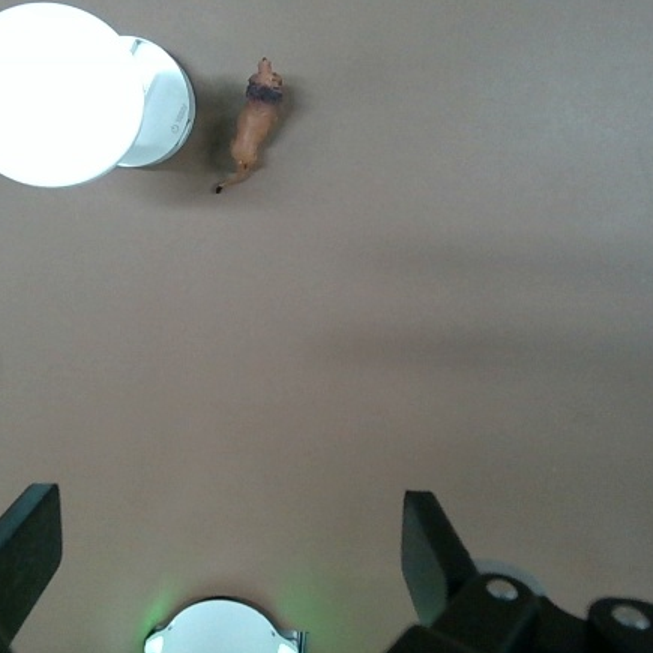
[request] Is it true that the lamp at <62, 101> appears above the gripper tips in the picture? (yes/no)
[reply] Yes.
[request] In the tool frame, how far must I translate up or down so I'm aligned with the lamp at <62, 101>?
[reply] Move 170 millimetres up.
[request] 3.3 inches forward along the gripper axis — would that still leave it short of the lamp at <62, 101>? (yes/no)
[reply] yes
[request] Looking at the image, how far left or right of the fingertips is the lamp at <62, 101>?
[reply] Around 118 millimetres to the left.
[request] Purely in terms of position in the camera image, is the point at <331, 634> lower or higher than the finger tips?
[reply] The point at <331, 634> is lower in the camera image.
